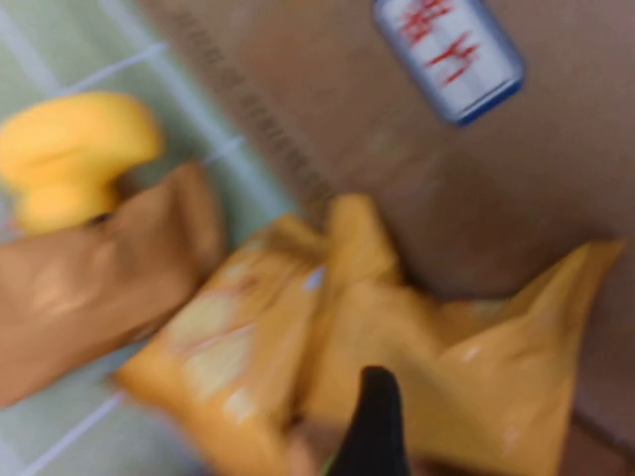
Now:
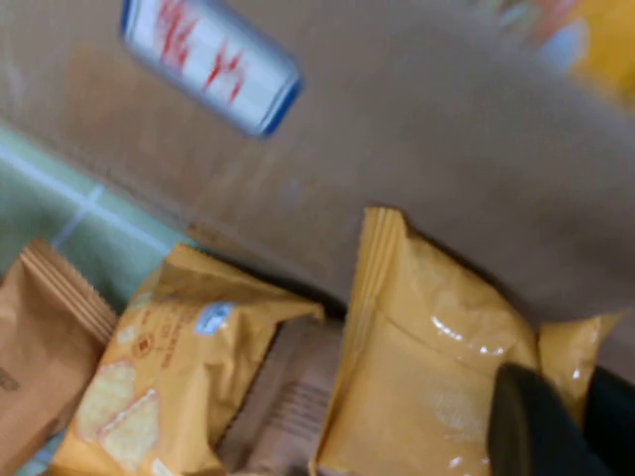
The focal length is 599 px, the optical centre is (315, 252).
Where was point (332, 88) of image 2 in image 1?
[550, 99]
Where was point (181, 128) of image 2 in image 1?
[376, 98]
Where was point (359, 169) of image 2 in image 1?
[535, 179]
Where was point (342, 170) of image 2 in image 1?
[518, 176]
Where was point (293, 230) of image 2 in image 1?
[430, 222]
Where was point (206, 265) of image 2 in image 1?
[315, 236]
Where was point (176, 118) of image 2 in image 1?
[377, 87]
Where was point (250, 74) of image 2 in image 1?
[474, 66]
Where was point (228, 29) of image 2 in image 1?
[478, 21]
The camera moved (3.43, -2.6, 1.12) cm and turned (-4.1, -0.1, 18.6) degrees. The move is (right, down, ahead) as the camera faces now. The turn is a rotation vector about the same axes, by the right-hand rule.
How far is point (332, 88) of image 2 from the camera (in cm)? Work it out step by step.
Same point in image 1: (550, 99)
Lens distortion: small
With the camera's turn undone = (550, 99) rotated by (4.1, 0.1, -18.6) degrees = (488, -17)
Parallax in x = 488 − 332 = 156 px
Pixels from centre = 488 − 315 = 173 px
Depth = (focal length × move right − pixels from centre × move ahead) / parallax = (599 × 3.43 − 173 × 1.12) / 156 = (2054.57 − 193.76) / 156 = 1860.81 / 156 = 11.9 cm
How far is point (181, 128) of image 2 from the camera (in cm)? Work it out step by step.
Same point in image 1: (376, 98)
Lens distortion: small
With the camera's turn undone = (376, 98) rotated by (4.1, 0.1, -18.6) degrees = (318, 40)
Parallax in x = 318 − 181 = 137 px
Pixels from centre = 318 − 315 = 3 px
Depth = (focal length × move right − pixels from centre × move ahead) / parallax = (599 × 3.43 − 3 × 1.12) / 137 = (2054.57 − 3.36) / 137 = 2051.21 / 137 = 15.0 cm
